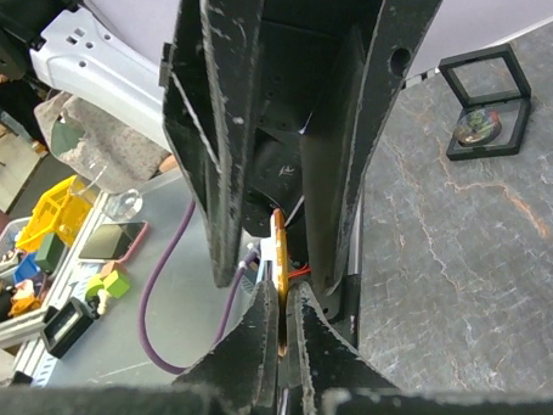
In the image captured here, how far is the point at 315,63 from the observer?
7.25 inches

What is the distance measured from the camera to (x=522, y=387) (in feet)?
1.13

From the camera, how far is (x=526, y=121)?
502 millimetres

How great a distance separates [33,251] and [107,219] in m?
2.25

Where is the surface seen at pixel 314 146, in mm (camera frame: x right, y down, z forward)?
(14, -22, 194)

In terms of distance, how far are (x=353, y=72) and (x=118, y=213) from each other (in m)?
0.78

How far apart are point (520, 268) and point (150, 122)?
328mm

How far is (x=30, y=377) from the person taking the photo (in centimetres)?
72.5

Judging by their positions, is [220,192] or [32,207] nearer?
[220,192]

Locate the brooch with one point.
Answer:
[278,256]

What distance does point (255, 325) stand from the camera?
10.6 centimetres

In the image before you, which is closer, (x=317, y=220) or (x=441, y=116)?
(x=317, y=220)

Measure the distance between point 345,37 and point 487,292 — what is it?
301 mm

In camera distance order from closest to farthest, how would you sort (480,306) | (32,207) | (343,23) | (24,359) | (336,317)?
1. (343,23)
2. (480,306)
3. (336,317)
4. (24,359)
5. (32,207)

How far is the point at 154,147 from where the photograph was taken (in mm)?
917

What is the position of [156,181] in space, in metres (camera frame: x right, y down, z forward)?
(-0.207, -0.043, 0.915)

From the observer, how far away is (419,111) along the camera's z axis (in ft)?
2.02

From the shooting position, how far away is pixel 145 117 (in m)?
0.46
